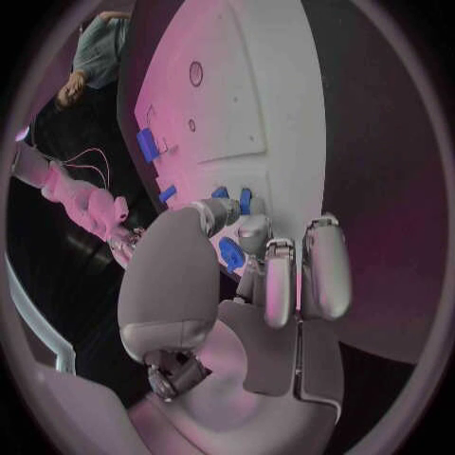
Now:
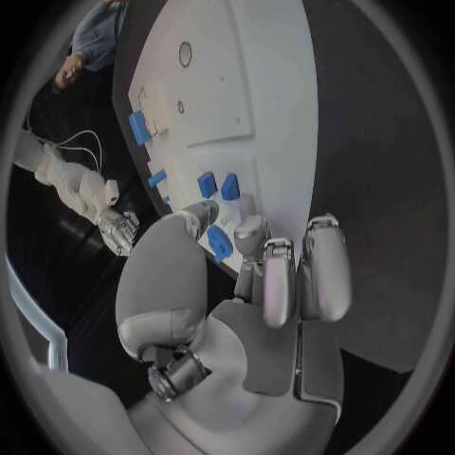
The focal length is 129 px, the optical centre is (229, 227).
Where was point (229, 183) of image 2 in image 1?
[243, 197]
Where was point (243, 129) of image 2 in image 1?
[256, 146]
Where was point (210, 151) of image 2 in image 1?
[223, 167]
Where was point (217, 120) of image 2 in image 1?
[230, 138]
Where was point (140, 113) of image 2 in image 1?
[148, 130]
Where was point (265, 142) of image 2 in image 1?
[277, 157]
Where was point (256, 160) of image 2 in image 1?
[269, 174]
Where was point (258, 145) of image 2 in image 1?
[270, 160]
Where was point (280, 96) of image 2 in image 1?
[290, 113]
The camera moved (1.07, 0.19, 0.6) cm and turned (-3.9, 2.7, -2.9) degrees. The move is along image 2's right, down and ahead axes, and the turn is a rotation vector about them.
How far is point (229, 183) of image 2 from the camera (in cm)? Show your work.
Match in image 1: (243, 197)
Lens distortion: too large to triangulate
Depth ≈ 12.4 cm
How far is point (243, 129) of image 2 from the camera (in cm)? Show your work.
Match in image 1: (256, 146)
Lens distortion: too large to triangulate
Depth ≈ 9.6 cm
